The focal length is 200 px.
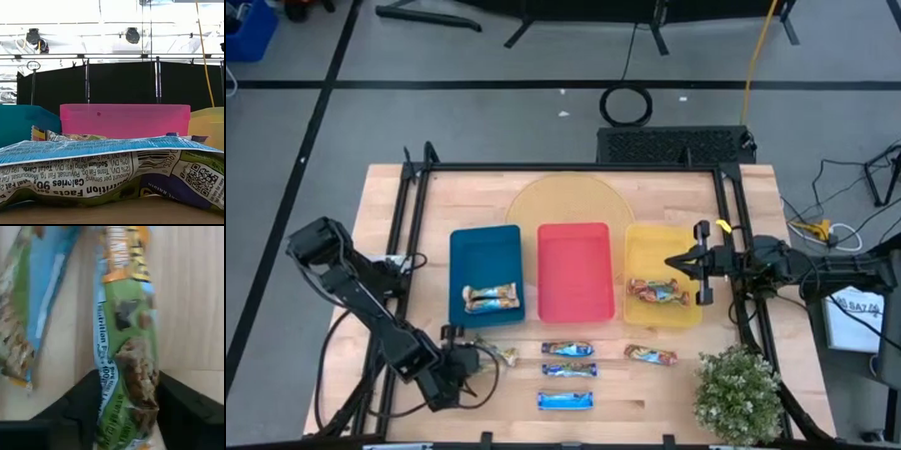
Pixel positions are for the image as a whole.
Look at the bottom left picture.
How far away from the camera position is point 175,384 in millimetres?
85

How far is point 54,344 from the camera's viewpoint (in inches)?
4.10

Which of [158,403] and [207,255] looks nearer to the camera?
[158,403]

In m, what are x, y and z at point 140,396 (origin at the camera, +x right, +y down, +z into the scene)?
(0.011, 0.022, 0.078)

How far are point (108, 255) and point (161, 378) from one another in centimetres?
5.8

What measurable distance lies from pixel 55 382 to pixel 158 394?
0.173ft

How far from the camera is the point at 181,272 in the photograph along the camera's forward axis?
110mm

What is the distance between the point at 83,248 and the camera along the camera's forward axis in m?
0.105

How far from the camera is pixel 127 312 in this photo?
0.081 meters

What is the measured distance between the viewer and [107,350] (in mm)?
81

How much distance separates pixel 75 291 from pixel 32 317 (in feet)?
0.084

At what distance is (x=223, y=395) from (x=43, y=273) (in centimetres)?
11.5

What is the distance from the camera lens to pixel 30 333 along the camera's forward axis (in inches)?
3.93

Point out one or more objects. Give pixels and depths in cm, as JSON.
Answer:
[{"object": "tan-gold granola bar", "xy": [127, 332], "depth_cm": 8.0}]

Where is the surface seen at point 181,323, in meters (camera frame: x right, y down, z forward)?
(0.037, -0.008, 0.110)

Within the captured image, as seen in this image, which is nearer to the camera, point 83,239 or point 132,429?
point 132,429

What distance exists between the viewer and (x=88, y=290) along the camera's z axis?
105 millimetres
